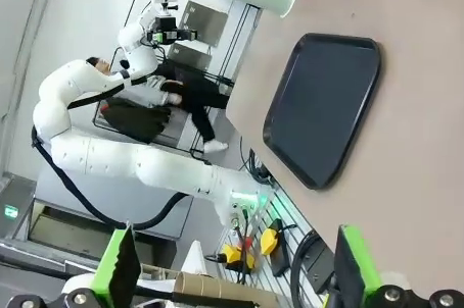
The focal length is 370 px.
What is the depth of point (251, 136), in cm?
95.4
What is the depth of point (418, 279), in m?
0.34
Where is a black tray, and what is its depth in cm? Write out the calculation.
Location: (330, 78)
Edges: (293, 172), (346, 37)
Apparent size = √((346 − 293)² + (172 − 37)²) = 145 px
Actual size ≈ 26.5 cm
Depth = focal length × actual size / apparent size = 370 × 26.5 / 145 = 67.6 cm
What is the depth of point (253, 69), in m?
1.10
